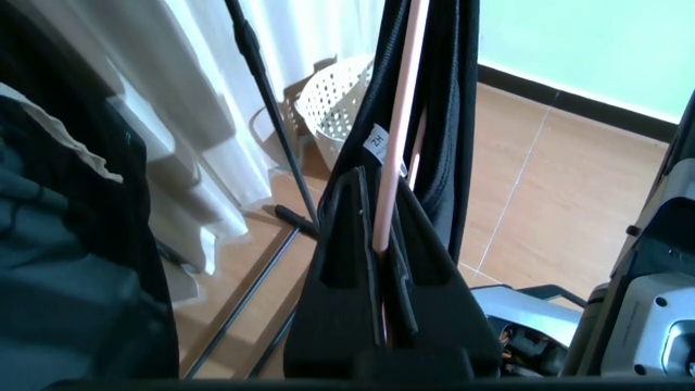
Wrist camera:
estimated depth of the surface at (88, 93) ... 56.3 cm
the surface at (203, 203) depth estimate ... 108.2 cm
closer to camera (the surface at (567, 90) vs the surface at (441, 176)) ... the surface at (441, 176)
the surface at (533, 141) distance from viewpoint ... 138.8 cm
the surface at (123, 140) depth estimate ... 59.9 cm
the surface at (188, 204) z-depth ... 106.3 cm
